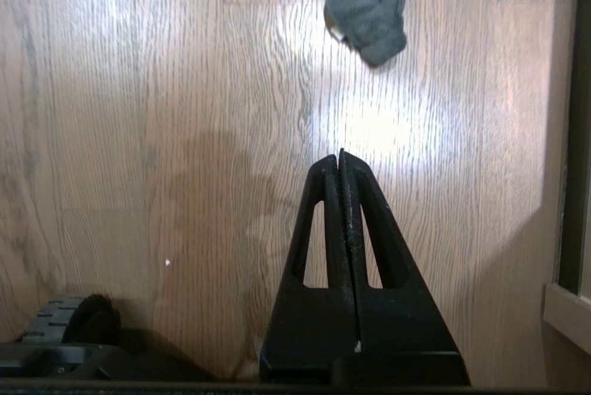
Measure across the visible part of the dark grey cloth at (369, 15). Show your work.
True span ~ 10.5 cm
Opposite edges: (325, 15), (402, 16)
Span in the image = sqrt((402 - 325)**2 + (16 - 15)**2) = 77 px
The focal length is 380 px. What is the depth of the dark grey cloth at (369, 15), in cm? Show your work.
Depth = focal length * true span / span in the image = 380 * 10.5 / 77 = 51.8 cm
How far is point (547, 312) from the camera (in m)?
0.58
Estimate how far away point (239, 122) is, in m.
0.57
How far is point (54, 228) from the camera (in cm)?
57.8
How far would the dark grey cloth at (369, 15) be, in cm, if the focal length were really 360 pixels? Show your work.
Depth = focal length * true span / span in the image = 360 * 10.5 / 77 = 49.1 cm
